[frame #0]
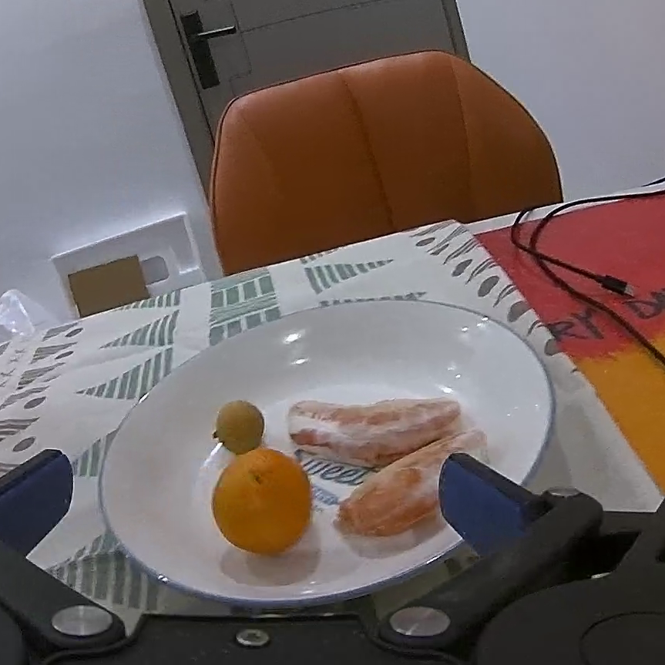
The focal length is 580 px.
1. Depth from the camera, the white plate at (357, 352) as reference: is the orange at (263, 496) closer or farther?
closer
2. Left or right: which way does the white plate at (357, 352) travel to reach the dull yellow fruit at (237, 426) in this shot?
left
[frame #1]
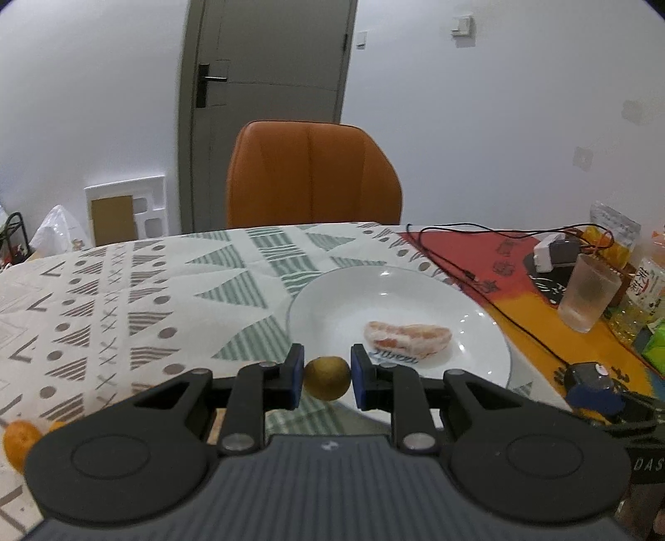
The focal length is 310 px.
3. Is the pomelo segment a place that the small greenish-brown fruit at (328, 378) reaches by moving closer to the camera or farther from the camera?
farther
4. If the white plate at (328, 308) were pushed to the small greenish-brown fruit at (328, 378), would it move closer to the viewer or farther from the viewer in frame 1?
closer
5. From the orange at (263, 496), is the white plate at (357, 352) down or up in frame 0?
up
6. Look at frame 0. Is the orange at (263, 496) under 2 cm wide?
no
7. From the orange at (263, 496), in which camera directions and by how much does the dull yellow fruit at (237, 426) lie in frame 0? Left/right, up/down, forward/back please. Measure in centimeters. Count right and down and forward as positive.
[-1.2, -1.5, 6.4]
